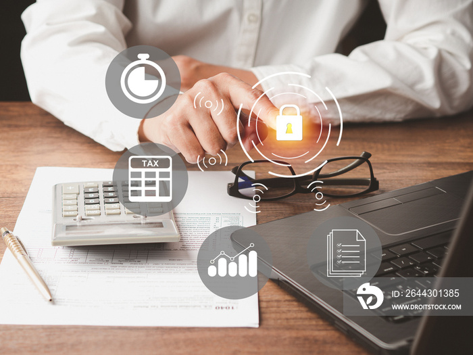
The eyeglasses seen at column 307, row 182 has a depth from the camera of 69 cm.
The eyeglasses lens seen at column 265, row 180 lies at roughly 69 cm from the camera.
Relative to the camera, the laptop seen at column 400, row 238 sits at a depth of 56 cm.
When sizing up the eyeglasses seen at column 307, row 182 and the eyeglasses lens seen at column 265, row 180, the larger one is the eyeglasses.
